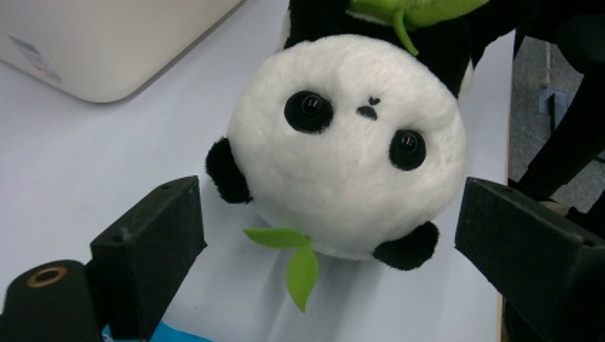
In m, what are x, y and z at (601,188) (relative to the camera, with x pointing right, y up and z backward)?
(1.064, -0.065, -1.088)

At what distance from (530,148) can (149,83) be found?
135.4 centimetres

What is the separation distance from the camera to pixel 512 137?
119.8cm

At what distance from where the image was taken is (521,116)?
126.4 centimetres

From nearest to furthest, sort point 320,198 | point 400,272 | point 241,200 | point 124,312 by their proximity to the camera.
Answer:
1. point 124,312
2. point 320,198
3. point 241,200
4. point 400,272

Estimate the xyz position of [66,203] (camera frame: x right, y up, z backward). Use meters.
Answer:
(-0.165, -0.023, -0.216)

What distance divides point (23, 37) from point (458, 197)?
331 millimetres

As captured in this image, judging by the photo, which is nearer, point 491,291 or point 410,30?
point 410,30

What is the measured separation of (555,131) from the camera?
1.522 feet

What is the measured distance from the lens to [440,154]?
155mm

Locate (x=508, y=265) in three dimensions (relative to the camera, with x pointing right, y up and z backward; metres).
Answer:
(0.054, -0.025, -0.080)

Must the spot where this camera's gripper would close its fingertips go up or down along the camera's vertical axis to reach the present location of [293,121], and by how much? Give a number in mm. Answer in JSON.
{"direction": "up", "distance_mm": 30}

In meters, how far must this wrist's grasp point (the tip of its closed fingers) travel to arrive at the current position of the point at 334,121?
0.040

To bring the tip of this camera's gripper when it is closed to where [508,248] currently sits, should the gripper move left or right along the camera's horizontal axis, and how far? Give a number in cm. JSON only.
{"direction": "right", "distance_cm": 4.3}

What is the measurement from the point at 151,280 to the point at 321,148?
88 millimetres

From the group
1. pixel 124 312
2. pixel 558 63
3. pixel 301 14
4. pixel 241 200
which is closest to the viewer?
pixel 124 312

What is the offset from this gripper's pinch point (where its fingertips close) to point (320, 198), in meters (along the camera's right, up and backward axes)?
(-0.002, -0.006, -0.030)

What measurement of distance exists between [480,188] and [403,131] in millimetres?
59

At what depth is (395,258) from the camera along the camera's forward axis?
0.503 ft

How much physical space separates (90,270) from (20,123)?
0.865 feet

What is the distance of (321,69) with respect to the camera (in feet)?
0.491

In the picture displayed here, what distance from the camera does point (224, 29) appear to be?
12.84 inches

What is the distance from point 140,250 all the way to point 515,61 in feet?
5.944

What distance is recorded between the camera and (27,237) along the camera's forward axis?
7.96 inches

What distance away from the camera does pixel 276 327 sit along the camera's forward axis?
18.6cm

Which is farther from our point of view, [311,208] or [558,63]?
[558,63]

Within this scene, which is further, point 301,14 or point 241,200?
point 301,14
